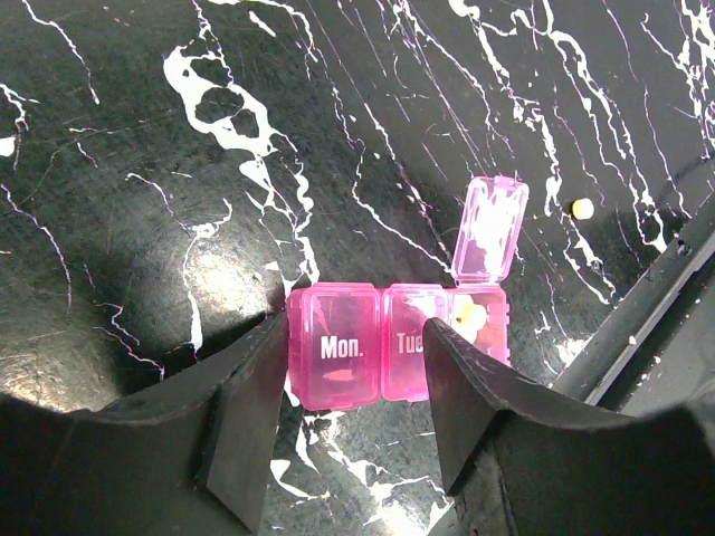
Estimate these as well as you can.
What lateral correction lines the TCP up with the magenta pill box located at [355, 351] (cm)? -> Right 0.1 centimetres
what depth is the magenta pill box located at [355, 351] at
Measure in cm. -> ~14.0 centimetres
